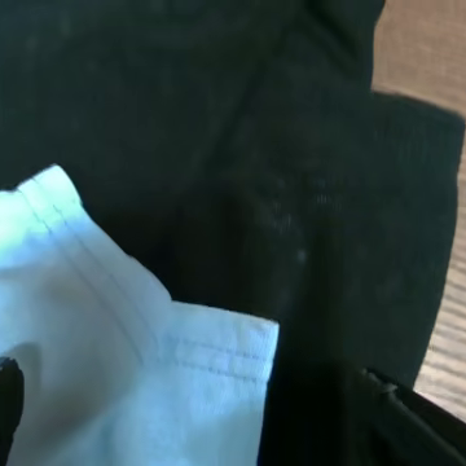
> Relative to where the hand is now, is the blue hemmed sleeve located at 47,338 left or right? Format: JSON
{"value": "left"}
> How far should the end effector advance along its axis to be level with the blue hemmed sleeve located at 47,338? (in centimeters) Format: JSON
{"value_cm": 1.9}
